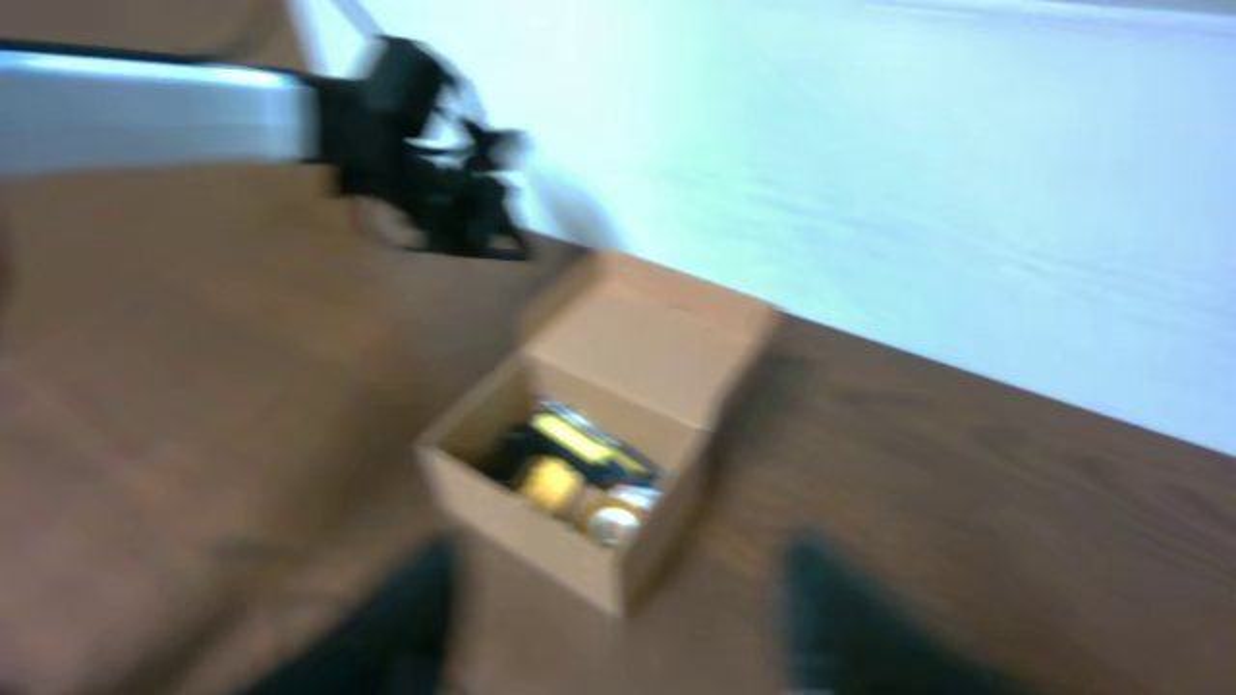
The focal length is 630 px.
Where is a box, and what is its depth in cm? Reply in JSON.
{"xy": [642, 344], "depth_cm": 58.7}
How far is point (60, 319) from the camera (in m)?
0.834
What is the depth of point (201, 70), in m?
0.358
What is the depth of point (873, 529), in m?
0.547
